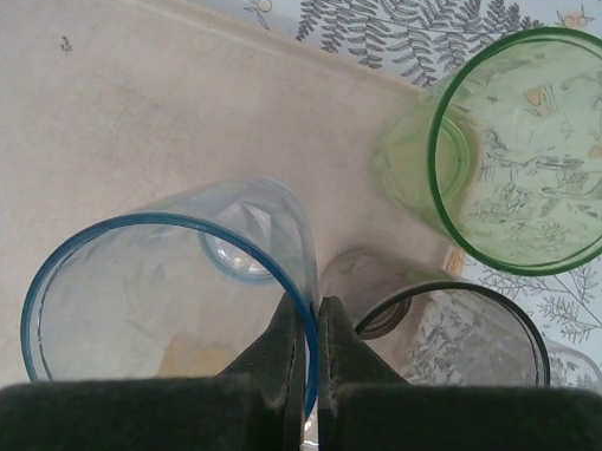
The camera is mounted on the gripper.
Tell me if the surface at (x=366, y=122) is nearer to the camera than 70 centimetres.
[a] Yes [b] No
a
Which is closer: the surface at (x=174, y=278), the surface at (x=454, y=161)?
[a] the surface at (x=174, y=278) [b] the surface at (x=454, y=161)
a
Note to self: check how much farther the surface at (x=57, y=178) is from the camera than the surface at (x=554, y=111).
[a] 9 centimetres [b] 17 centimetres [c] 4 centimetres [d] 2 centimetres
a
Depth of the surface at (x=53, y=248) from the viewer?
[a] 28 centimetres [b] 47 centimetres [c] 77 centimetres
a
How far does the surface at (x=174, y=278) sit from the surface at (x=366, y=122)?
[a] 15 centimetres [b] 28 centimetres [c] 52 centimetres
a
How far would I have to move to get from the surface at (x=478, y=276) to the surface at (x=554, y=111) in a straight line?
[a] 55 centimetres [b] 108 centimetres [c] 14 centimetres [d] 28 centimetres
c
